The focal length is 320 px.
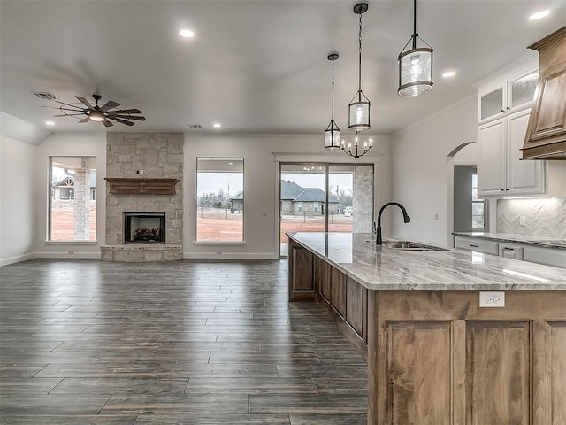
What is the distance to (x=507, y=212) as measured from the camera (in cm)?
446

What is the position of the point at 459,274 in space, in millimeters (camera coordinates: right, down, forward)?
(908, 321, 1636)

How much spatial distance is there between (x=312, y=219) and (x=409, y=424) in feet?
21.6

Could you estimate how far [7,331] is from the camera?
3.13 metres

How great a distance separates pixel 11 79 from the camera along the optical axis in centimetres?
453

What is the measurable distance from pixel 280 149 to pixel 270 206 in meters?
1.44

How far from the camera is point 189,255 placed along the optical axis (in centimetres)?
779

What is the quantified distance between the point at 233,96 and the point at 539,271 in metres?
4.63

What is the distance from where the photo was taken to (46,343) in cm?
286

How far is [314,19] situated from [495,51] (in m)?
2.21

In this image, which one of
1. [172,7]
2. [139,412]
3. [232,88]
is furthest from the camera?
[232,88]

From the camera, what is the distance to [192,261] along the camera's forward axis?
7418 mm

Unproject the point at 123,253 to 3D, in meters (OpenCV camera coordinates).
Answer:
(-3.72, 0.96, 7.40)

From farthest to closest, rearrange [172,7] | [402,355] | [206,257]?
[206,257], [172,7], [402,355]

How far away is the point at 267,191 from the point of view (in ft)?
25.8

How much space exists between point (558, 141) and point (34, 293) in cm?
655

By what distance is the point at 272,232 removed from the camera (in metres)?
7.87

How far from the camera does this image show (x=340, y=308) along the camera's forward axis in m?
3.10

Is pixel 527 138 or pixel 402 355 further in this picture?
pixel 527 138

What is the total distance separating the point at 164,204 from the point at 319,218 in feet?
12.6

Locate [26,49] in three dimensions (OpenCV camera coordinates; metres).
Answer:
(-2.93, -1.86, 3.63)

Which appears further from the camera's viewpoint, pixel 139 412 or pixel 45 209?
pixel 45 209

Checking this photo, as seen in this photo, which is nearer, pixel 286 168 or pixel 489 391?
pixel 489 391
